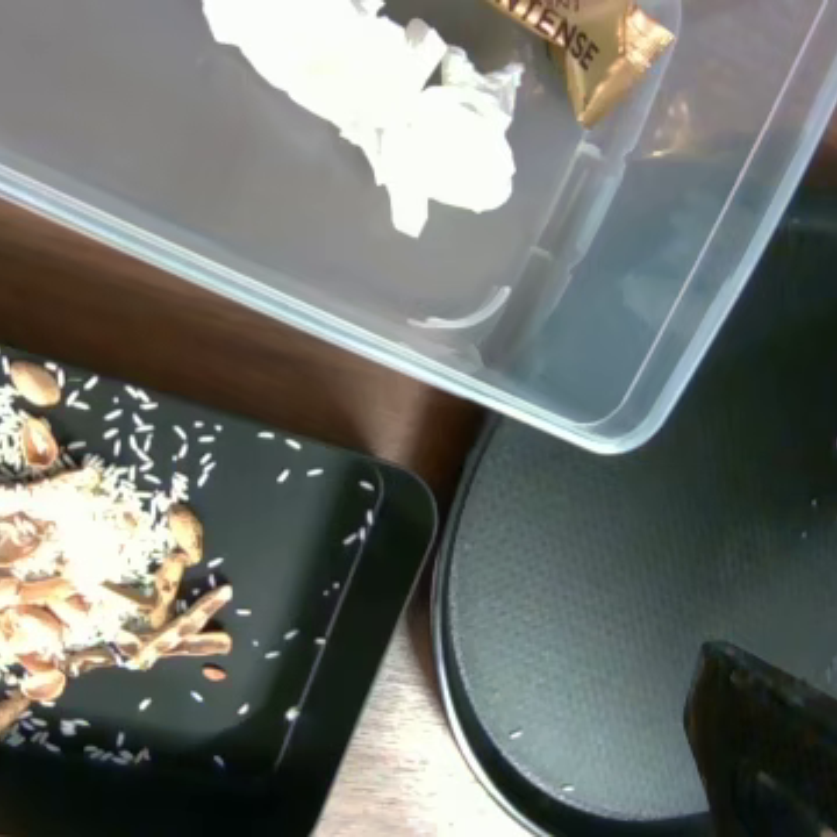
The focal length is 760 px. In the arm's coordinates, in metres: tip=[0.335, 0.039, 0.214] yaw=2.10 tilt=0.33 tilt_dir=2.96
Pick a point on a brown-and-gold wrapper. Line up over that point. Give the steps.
Brown-and-gold wrapper: at (607, 36)
Where the gripper would land: (205, 388)
Gap right in the picture ≈ 0.149 m
Gap up in the picture ≈ 0.135 m
Picture right, in the arm's axes = (cos(yaw), sin(yaw)) = (cos(2.10), sin(2.10)) = (-0.505, 0.863)
Picture up, in the arm's axes = (-sin(yaw), cos(yaw)) = (-0.863, -0.505)
Move = gap right × picture right + gap up × picture up = 0.149 × (-0.505, 0.863) + 0.135 × (-0.863, -0.505) = (-0.192, 0.060) m
New position = tip + move = (0.335, 0.039) + (-0.192, 0.060) = (0.143, 0.099) m
Distance to move = √((-0.192)² + 0.060²) = 0.201 m
Lined up before moving (within 0.02 m)? 0.201 ≥ 0.02, so no
